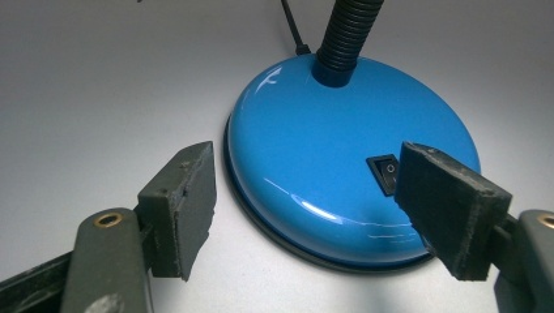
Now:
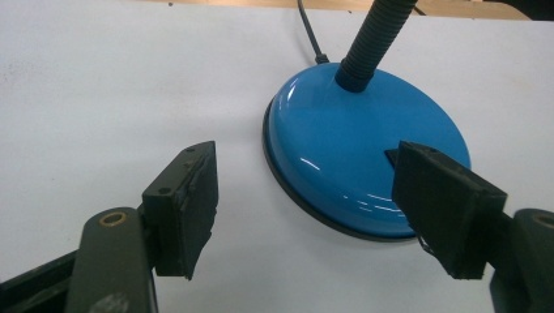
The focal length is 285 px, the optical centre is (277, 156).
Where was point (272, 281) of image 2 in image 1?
out of view
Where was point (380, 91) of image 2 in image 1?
[367, 85]
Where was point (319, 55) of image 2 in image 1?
[300, 46]
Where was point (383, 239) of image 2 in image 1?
[369, 269]
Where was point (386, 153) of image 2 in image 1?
[368, 162]
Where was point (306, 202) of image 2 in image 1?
[272, 226]
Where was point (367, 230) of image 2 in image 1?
[347, 260]
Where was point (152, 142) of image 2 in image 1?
[95, 160]
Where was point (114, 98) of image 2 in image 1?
[58, 109]
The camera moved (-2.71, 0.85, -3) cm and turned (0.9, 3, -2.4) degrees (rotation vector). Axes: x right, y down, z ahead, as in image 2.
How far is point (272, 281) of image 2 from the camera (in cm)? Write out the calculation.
Match in image 1: out of view, so can't triangulate
Depth ≈ 14.0 cm
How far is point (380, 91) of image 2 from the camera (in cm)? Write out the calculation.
Match in image 1: (367, 85)
Lens distortion: small
Corrected for the turn = (367, 85) rotated by (-0.9, -3, 2.4) degrees = (353, 94)
Parallax in x = 353 - 380 = -27 px
Pixels from centre = 353 - 277 = 76 px
Depth = (focal length × move right - pixels from centre × move ahead) / parallax = (285 × (-2.71) - 76 × (-3)) / (-27) = (-772.35 - (-228)) / (-27) = -544.35 / (-27) = 20.2 cm
